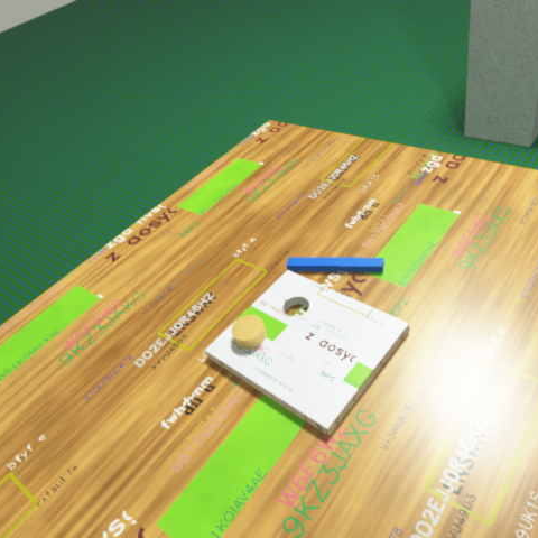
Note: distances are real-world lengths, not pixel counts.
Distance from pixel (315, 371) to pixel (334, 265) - 11 centimeters
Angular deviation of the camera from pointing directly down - 49 deg
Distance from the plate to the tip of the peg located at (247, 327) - 1 centimeter
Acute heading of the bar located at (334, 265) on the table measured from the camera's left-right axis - 14 deg
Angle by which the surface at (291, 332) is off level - 0 deg
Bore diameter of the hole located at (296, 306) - 2 centimeters
